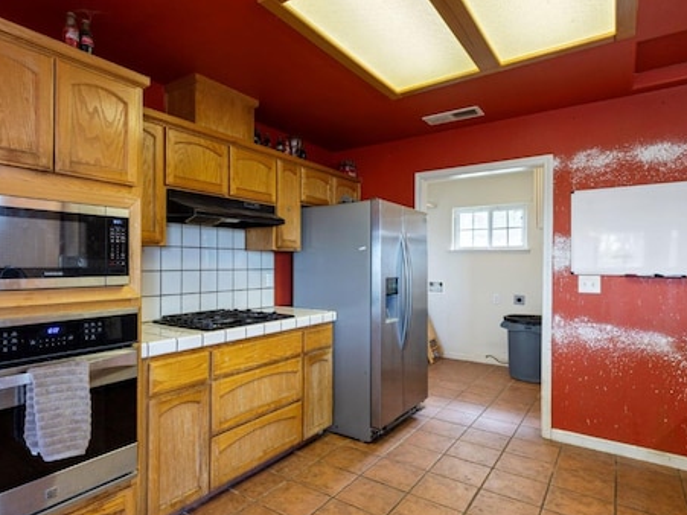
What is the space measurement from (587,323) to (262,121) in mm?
2839

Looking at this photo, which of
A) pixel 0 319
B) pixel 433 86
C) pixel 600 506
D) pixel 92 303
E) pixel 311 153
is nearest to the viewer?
pixel 0 319

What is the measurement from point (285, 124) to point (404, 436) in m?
2.61

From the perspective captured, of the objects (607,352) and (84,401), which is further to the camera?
(607,352)

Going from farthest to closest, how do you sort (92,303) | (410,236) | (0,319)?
(410,236)
(92,303)
(0,319)

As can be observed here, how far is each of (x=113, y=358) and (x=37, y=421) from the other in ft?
1.10

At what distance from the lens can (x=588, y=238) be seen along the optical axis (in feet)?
10.3

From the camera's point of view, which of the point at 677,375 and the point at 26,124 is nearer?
the point at 26,124

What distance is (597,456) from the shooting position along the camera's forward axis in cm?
298

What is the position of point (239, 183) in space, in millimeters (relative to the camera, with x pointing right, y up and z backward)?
(-685, 474, -2624)

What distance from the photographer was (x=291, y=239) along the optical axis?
10.2 ft

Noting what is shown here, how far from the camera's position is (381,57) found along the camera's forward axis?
2.46m

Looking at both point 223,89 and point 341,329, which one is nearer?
point 223,89

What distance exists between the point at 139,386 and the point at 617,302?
3062mm

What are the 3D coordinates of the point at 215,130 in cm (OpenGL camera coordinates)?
(-79, 76, -244)

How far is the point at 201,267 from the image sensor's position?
275 centimetres

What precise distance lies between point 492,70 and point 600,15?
0.55 m

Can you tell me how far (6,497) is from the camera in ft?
4.05

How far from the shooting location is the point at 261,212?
2.68 meters

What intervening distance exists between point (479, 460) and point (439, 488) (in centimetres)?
50

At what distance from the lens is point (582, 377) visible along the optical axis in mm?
3149

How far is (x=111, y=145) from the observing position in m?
1.60

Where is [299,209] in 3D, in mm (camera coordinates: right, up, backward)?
(-360, 363, -3164)
